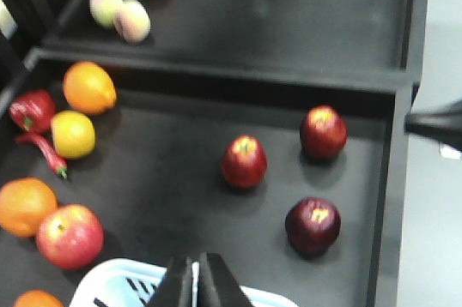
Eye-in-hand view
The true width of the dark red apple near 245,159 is 7.0 cm.
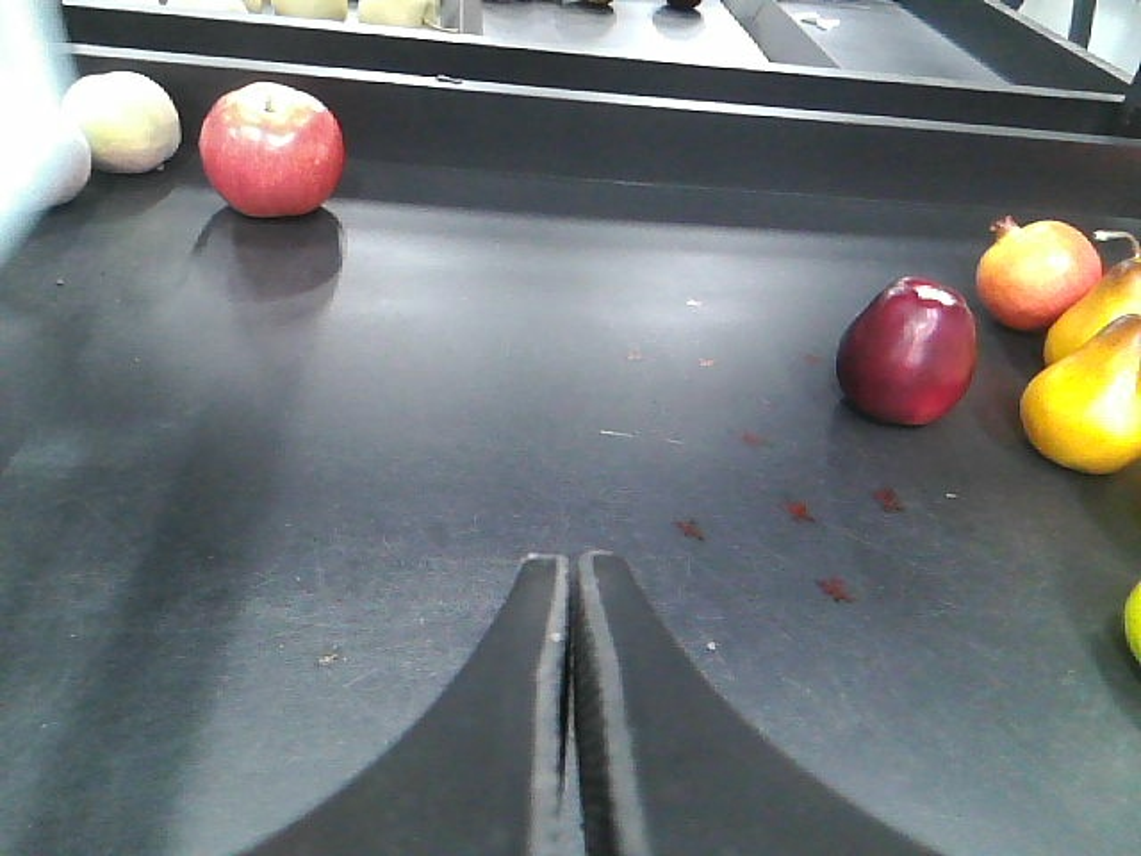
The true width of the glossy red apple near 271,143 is 10.1 cm.
